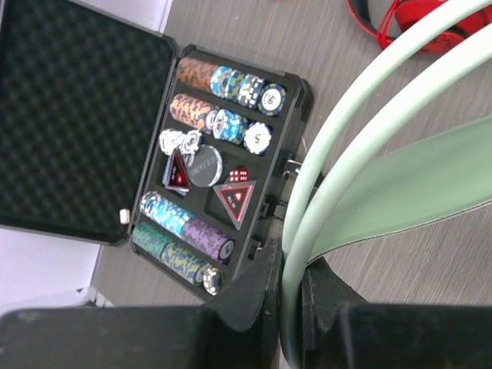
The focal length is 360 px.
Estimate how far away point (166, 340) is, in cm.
3.3
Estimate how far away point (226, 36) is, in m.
0.55
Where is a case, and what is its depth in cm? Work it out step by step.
Position in the image: (85, 85)
Endpoints: (107, 244), (161, 35)
Size in pixels = sqrt((161 - 107)^2 + (244 - 35)^2) = 216 px
Physical size: about 33.1 cm
Depth = focal length * physical size / size in pixels = 360 * 33.1 / 216 = 55.2 cm
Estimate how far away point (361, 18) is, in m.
0.41
